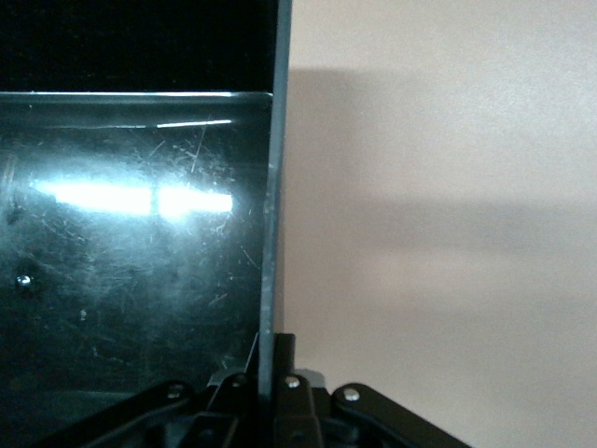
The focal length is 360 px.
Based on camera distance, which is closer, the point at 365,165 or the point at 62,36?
the point at 62,36

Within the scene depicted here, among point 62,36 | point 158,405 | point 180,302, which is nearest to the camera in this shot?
point 158,405

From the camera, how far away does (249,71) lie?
0.567 feet

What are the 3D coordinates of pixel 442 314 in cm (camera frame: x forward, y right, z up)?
(21.4, 8.5, -5.3)

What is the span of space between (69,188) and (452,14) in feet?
0.756

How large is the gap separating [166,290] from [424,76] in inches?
7.33

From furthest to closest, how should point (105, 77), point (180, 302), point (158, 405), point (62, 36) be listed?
point (180, 302), point (105, 77), point (62, 36), point (158, 405)

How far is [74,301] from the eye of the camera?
0.700 ft

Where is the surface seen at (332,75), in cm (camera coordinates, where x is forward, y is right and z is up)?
(19.0, 1.7, 7.9)

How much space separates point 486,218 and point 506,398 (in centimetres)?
11.7

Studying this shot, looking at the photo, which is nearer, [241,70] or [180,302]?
[241,70]

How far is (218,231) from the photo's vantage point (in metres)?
0.206

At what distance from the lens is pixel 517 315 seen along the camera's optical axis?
0.699ft

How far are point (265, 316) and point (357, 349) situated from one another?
0.418 feet

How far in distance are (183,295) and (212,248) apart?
3.3 cm

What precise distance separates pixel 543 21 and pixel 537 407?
0.733 feet

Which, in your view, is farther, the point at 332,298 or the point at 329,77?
the point at 332,298

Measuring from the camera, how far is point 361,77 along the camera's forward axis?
7.46 inches

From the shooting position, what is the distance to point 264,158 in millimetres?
201

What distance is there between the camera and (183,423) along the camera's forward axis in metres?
0.105

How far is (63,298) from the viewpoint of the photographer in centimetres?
21.4

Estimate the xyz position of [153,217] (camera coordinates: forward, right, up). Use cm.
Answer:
(20.8, -8.5, 0.4)

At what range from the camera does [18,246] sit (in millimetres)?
213
